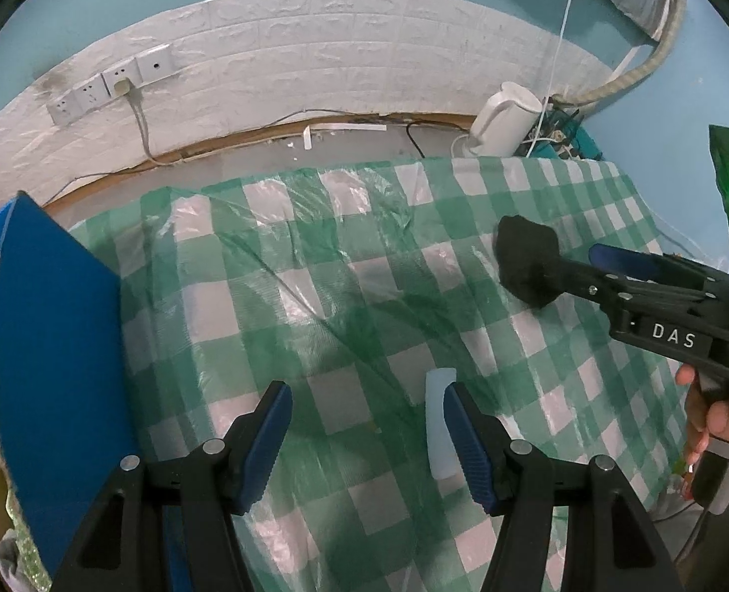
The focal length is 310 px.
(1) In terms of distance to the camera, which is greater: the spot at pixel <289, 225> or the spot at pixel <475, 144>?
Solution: the spot at pixel <475, 144>
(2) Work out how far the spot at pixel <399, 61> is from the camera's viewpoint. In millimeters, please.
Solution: 581 mm
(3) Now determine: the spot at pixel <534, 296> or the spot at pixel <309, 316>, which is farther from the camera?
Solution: the spot at pixel <534, 296>
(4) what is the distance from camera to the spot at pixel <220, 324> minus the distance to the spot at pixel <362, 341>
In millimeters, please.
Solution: -26 mm
